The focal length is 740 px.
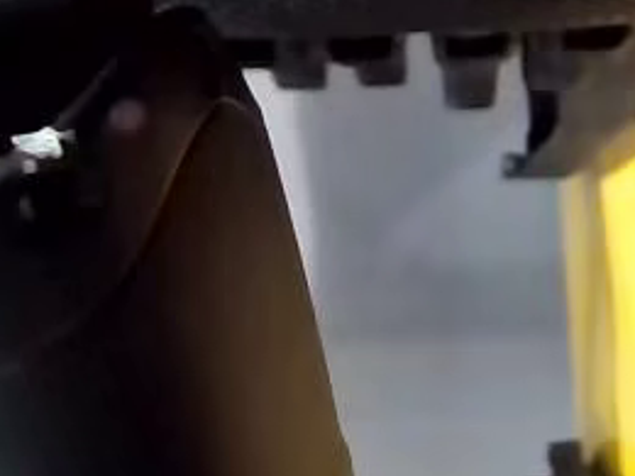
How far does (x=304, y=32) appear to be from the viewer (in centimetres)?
8.9

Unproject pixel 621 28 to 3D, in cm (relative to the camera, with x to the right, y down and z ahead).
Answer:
(4.1, -2.8, 9.5)

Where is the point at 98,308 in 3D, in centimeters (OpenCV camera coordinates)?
(-1.8, 0.6, 6.2)

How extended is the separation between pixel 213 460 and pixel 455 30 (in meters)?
0.054

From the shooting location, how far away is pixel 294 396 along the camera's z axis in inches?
3.34

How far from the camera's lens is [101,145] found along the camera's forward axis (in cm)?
6.2

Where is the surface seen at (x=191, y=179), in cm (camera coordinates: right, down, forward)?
(-1.2, -0.6, 7.1)

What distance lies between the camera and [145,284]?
65mm

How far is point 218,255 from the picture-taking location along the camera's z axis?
0.245 feet

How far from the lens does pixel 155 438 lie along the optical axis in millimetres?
67

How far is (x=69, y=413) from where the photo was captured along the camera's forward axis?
0.061m

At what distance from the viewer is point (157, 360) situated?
6.7 cm

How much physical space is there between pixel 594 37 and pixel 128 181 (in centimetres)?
7.1

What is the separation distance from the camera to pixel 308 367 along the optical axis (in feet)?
0.292
